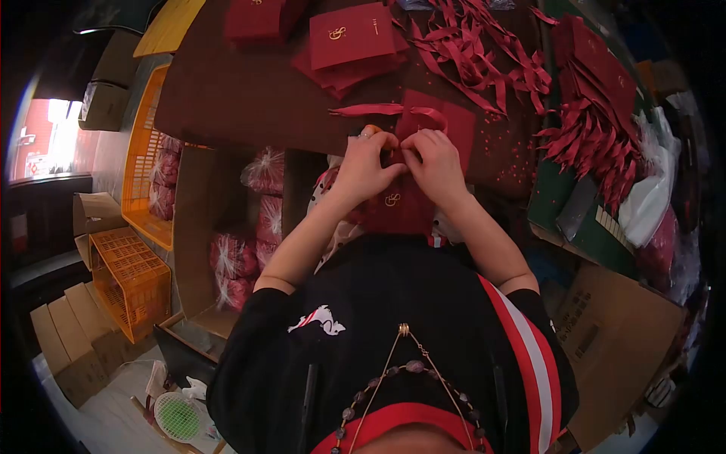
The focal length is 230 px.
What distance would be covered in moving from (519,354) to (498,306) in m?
0.07

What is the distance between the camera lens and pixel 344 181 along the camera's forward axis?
321 mm

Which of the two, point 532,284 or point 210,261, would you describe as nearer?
point 532,284

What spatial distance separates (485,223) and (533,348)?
20.1 centimetres

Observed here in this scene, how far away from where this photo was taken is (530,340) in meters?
0.17

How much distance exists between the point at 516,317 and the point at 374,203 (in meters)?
0.33

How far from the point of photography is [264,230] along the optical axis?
682 millimetres

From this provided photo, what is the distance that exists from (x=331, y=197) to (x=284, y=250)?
0.362 ft

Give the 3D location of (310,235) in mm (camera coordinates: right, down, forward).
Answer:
(-73, 10, 323)

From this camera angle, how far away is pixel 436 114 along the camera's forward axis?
1.109ft

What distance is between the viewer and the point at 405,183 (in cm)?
45.0

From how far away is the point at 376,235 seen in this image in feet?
1.53

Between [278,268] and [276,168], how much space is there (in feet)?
1.25

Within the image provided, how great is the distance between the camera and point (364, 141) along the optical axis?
1.067 ft

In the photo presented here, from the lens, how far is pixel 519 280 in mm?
301

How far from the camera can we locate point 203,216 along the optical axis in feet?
2.35

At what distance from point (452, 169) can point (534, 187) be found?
222mm

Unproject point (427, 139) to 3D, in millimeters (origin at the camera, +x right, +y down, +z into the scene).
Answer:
(92, -126, 305)

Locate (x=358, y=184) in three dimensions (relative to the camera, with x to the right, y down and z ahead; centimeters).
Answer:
(-0.6, -6.0, 31.9)
